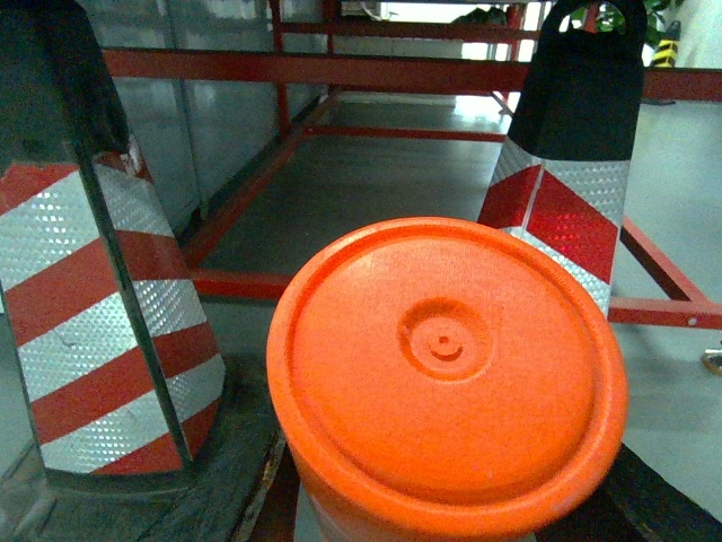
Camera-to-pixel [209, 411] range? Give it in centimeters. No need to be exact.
~65 cm
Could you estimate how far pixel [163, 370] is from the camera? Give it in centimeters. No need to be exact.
~54 cm
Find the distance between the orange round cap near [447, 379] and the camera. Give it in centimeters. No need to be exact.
~6 cm
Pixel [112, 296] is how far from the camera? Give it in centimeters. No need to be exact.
~48 cm
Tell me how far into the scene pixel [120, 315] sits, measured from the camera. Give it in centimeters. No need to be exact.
~49 cm
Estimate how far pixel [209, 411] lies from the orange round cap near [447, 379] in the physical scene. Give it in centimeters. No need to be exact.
~66 cm
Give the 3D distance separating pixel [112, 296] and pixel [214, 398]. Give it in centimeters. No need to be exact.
~26 cm
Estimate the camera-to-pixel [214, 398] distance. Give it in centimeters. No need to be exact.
~68 cm
